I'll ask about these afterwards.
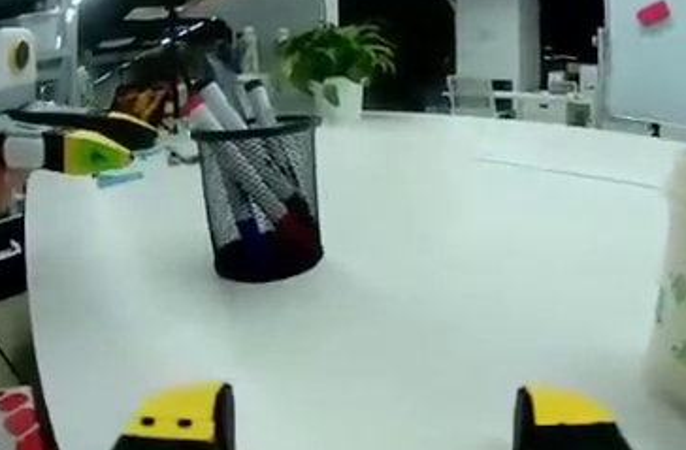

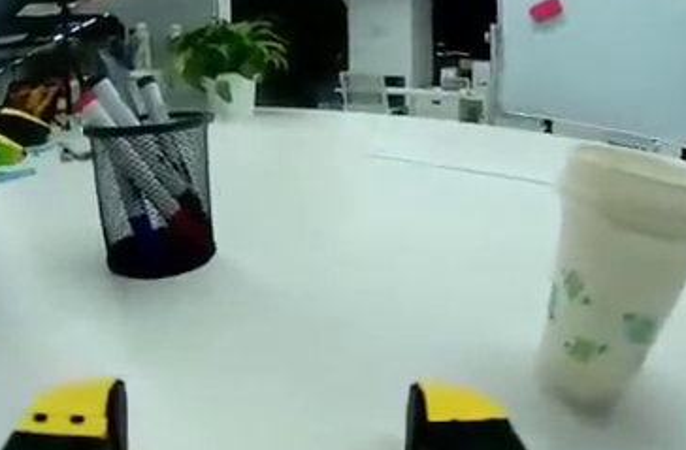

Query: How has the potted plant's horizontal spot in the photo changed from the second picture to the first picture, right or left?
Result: Right.
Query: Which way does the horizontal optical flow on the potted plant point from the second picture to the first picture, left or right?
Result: Right.
